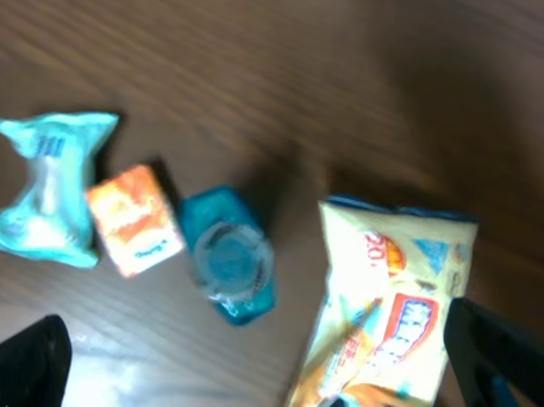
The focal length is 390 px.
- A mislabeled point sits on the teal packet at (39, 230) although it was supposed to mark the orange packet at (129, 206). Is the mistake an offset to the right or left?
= left
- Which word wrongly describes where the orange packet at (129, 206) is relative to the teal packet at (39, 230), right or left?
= left
